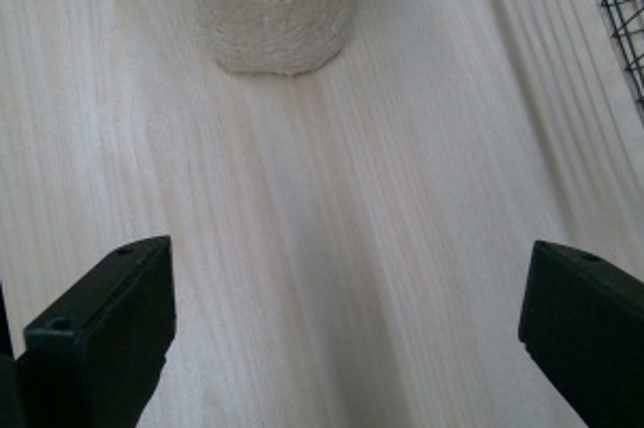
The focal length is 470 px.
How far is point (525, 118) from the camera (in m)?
0.170
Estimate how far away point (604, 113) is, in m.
0.168
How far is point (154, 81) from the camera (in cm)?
17.9
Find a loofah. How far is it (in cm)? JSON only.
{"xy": [274, 15], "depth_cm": 14.1}
